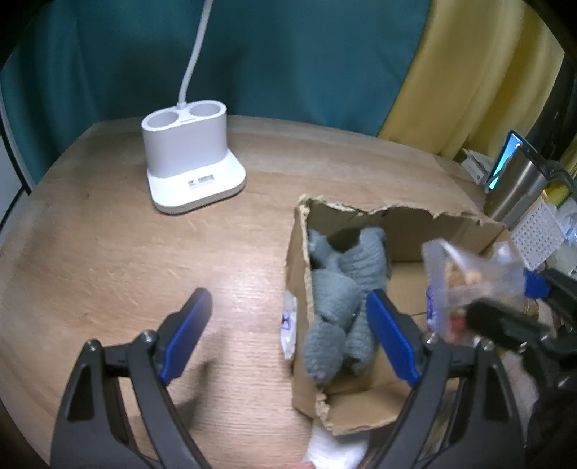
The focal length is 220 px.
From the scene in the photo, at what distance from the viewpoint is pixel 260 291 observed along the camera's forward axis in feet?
0.537

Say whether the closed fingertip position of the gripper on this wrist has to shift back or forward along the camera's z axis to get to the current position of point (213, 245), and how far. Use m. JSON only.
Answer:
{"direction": "forward", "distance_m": 0.051}

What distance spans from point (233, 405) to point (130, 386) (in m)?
0.076

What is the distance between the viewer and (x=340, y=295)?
0.106 metres

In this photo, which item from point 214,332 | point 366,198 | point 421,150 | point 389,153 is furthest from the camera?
point 421,150

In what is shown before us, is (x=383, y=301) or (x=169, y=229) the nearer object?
(x=383, y=301)

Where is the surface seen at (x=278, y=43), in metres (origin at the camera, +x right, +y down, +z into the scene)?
(-0.013, -0.279, 0.236)

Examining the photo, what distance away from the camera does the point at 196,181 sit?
0.680 feet

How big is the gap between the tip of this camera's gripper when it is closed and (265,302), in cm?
3.7

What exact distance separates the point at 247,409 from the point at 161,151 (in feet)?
0.748

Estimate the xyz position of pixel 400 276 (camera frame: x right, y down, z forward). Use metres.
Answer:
(0.105, 0.040, 0.185)

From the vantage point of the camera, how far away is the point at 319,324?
7.7 centimetres

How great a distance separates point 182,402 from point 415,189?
1.219 ft

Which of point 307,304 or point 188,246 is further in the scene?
point 188,246

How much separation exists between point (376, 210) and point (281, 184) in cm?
13.0

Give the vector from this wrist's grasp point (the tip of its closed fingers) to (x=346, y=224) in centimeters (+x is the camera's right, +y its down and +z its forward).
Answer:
(4.0, -4.0, 1.5)

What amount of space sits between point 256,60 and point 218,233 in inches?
10.75

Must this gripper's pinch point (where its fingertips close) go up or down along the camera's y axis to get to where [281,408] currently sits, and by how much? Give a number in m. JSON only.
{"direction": "down", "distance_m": 0.080}

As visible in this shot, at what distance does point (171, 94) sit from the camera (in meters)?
0.291

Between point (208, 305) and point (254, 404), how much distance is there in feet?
0.248

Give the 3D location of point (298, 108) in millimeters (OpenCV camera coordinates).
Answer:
(19, -216, 338)

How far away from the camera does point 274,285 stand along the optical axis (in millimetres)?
168

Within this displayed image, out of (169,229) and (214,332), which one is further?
(169,229)

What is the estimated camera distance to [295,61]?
0.264 m

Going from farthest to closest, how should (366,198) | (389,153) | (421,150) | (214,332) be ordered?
(421,150) → (389,153) → (366,198) → (214,332)

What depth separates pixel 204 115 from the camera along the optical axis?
203 mm

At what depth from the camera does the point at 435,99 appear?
0.283 metres
